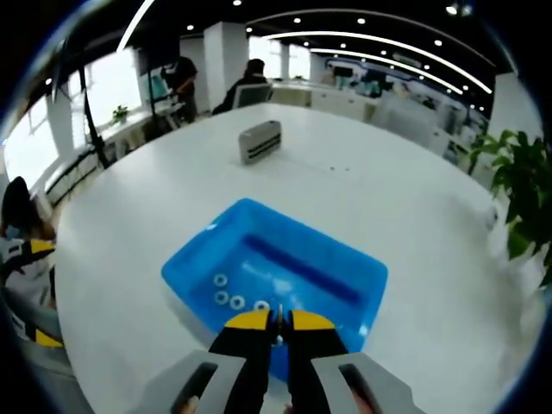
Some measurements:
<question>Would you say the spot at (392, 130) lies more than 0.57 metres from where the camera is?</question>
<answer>Yes.</answer>
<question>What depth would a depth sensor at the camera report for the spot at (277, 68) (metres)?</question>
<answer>~3.974 metres.</answer>
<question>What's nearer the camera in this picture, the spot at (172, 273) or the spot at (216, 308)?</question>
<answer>The spot at (172, 273).</answer>
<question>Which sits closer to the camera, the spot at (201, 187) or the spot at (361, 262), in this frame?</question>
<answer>The spot at (361, 262).</answer>
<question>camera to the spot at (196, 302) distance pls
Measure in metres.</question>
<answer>~0.119 metres.</answer>
